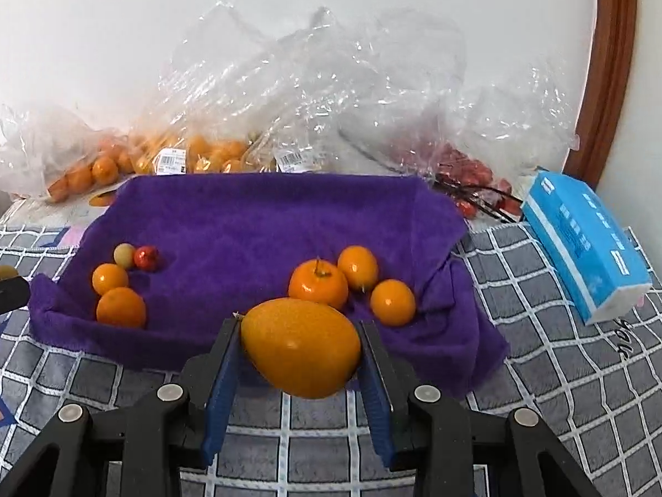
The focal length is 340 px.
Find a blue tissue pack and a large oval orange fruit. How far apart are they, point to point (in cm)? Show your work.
Blue tissue pack: pixel (563, 222), depth ≈ 25.3 cm
Large oval orange fruit: pixel (302, 346), depth ≈ 9.7 cm
Offset in the image plane ≈ 25.6 cm
Depth offset = 25.3 − 9.7 = 15.6 cm
Straight-line distance = √(offset in the image plane² + depth offset²) = √(25.6² + 15.6²) = 30.0 cm
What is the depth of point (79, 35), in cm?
37.1
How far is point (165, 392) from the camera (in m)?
0.075
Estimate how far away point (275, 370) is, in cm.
9.9
